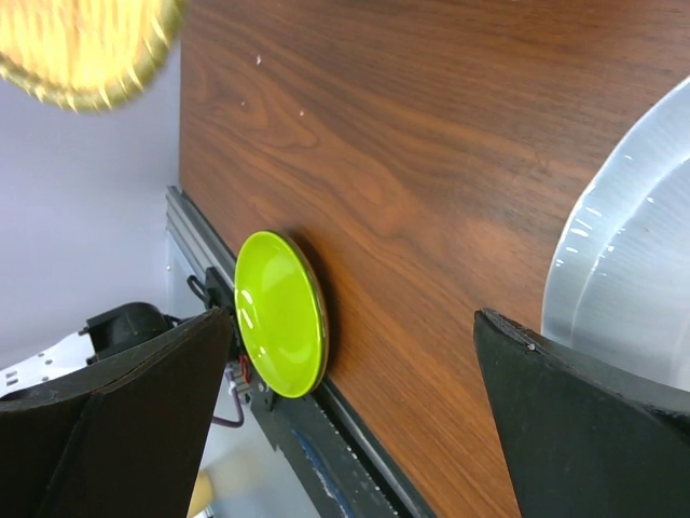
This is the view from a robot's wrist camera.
**Which would be closer to the fingertips, the lime green plate near x=278, y=299 or the woven yellow plate near x=80, y=54?**
the woven yellow plate

**Looking at the image, how far left or right of the fingertips is the white plate near x=617, y=296?**
8.5 cm to the right

**the depth at the white plate near x=617, y=296?**
13.3 cm

